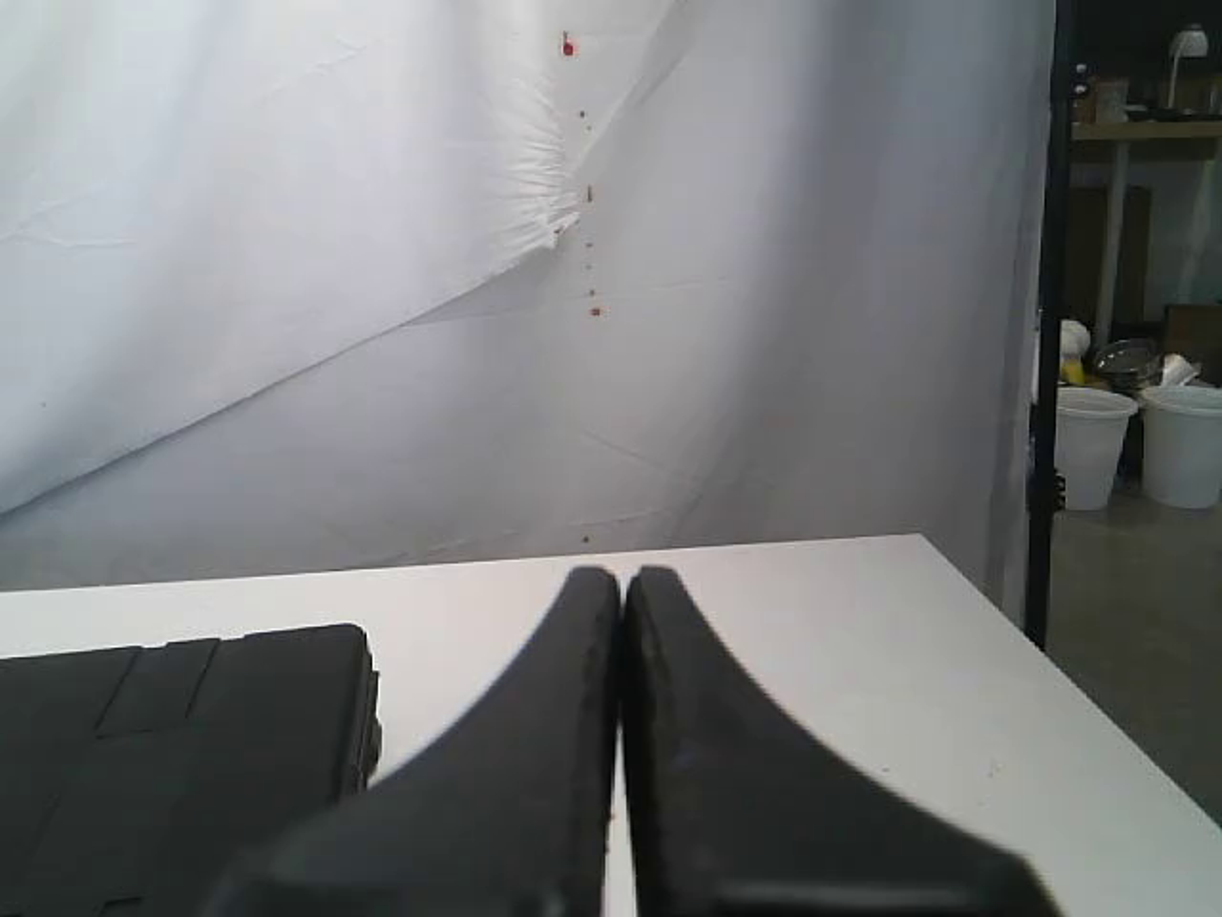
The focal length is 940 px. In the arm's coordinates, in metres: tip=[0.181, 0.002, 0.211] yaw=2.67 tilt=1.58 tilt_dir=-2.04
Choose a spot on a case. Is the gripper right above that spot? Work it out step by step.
Case: pixel (172, 763)
Going straight down, the gripper lands: below the image
Offset right in the image ≈ -0.186 m
Offset up in the image ≈ 0.228 m
Image right, in the arm's axes = (cos(yaw), sin(yaw)) = (cos(2.67), sin(2.67)) = (-0.891, 0.454)
Image up, in the arm's axes = (-sin(yaw), cos(yaw)) = (-0.454, -0.891)
Move = offset right × image right + offset up × image up = -0.186 × (-0.891, 0.454) + 0.228 × (-0.454, -0.891) = (0.062, -0.288) m
Goal = tip + move = (0.181, 0.002) + (0.062, -0.288) = (0.243, -0.286) m
Length of the move = √(0.062² + (-0.288)²) = 0.295 m
Lined up (within 0.02 m)? 0.295 ≥ 0.02, so no
